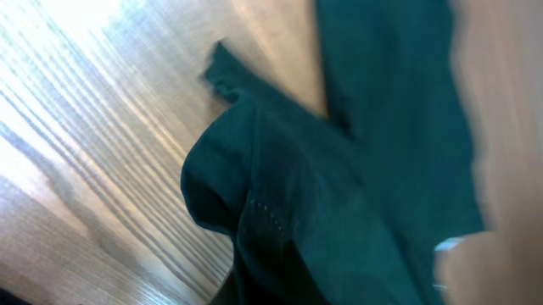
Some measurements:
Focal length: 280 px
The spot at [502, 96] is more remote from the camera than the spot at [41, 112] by 24 cm.
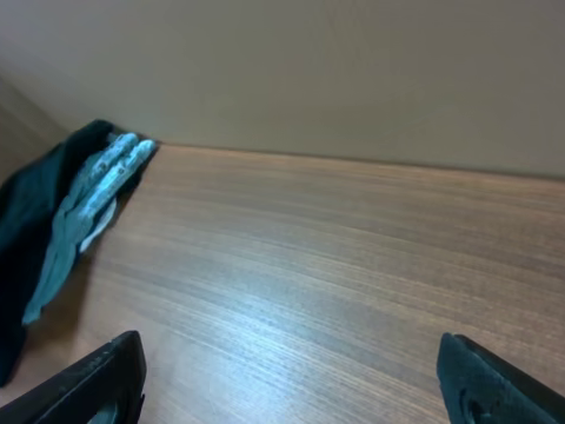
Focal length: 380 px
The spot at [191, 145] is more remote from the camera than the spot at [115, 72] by 12 cm.
